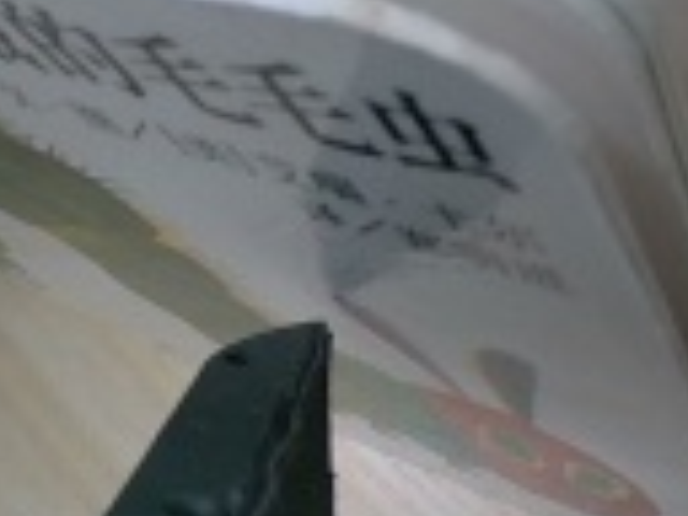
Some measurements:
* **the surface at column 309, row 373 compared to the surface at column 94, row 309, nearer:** the surface at column 309, row 373
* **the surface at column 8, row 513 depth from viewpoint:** 21.3 cm
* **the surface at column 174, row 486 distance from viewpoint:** 7.5 cm
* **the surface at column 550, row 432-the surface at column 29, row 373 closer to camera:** the surface at column 550, row 432
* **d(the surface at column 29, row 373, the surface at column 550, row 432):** 12.8 cm
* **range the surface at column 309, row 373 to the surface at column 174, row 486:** 2.1 cm
